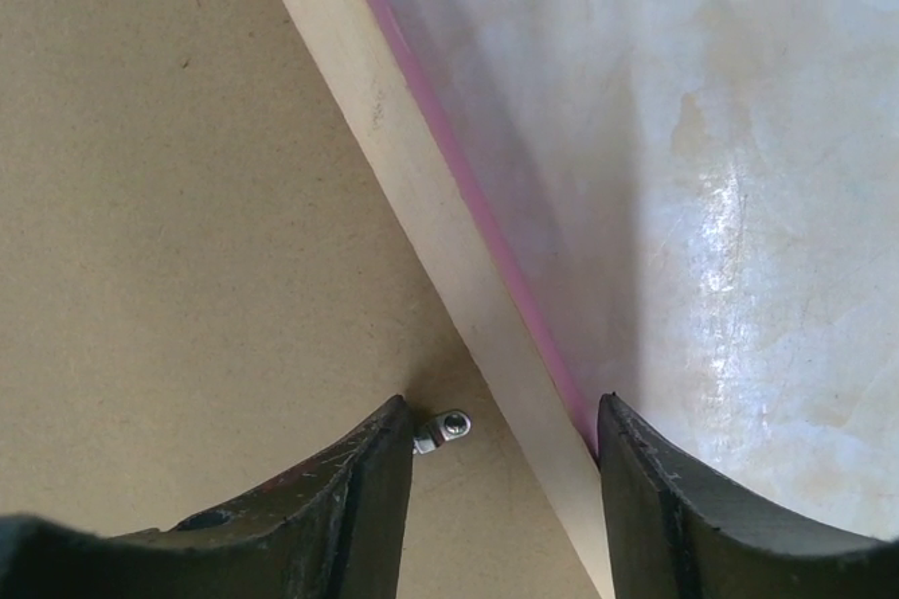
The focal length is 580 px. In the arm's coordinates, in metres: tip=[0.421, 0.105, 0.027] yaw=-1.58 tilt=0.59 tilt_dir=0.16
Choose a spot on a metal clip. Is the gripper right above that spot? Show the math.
Metal clip: pixel (448, 426)
Going straight down, the gripper lands at: (506, 406)
Error right in the picture ≈ -0.017 m
Error up in the picture ≈ -0.009 m
Picture right, in the arm's axes = (cos(yaw), sin(yaw)) = (cos(-1.58), sin(-1.58)) = (-0.009, -1.000)
Picture up, in the arm's axes = (-sin(yaw), cos(yaw)) = (1.000, -0.009)
Move = error right · picture right + error up · picture up = -0.017 · (-0.009, -1.000) + (-0.009) · (1.000, -0.009) = (-0.009, 0.017) m
New position = tip + move = (0.421, 0.105) + (-0.009, 0.017) = (0.412, 0.122) m
Length of the move = √((-0.009)² + 0.017²) = 0.019 m
Lined up (within 0.02 m)? 0.019 < 0.02, so yes
